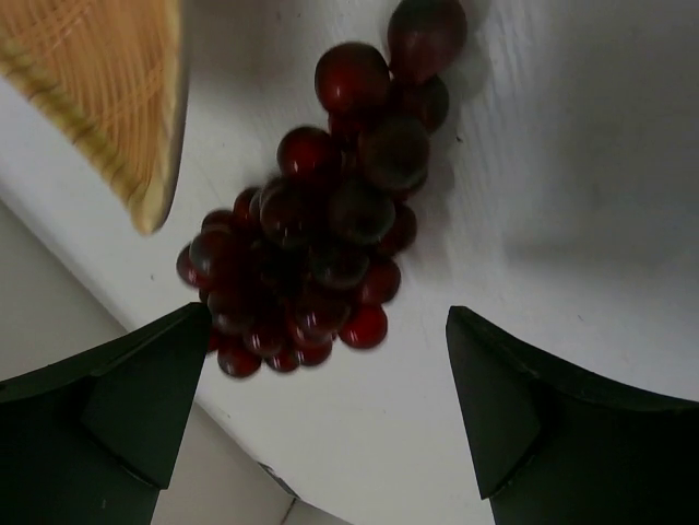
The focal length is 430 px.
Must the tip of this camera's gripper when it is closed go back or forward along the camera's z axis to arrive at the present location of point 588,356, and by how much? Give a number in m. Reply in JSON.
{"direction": "forward", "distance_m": 0.023}

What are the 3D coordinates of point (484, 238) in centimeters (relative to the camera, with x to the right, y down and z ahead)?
(5.3, -1.0, 15.8)

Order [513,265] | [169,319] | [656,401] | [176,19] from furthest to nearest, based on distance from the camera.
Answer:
[513,265]
[169,319]
[176,19]
[656,401]

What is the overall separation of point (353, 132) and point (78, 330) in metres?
0.474

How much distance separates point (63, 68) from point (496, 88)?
0.526ft

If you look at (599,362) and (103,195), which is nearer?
(599,362)

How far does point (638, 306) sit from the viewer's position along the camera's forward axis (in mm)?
146

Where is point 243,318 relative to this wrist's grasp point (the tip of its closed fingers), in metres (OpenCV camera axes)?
(-0.031, 0.002, 0.009)

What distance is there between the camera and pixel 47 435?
0.070 meters

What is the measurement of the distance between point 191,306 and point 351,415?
23.2 cm

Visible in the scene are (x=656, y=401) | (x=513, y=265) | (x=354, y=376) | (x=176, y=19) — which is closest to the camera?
(x=656, y=401)

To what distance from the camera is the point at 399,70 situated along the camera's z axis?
11.3 centimetres

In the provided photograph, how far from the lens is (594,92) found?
109 mm

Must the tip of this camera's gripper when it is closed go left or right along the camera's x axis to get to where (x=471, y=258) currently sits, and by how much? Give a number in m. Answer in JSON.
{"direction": "right", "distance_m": 0.056}

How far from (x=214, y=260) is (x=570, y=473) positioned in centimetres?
12.1

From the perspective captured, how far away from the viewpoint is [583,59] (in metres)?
0.105

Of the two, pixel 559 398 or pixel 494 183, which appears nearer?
pixel 559 398

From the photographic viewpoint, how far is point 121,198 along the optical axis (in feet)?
0.473

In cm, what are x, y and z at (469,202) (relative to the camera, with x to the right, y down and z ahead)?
(4.5, -2.2, 15.0)

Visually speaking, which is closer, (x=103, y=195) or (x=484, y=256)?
(x=484, y=256)

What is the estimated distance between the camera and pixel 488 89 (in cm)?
12.1

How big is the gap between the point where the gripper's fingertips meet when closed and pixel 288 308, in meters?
0.017

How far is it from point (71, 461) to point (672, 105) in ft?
0.495

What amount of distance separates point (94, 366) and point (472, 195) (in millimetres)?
122

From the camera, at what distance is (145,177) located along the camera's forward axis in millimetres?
136

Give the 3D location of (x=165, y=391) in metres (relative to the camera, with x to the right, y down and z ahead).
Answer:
(-0.047, 0.034, 0.115)

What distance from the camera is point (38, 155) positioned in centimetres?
29.9
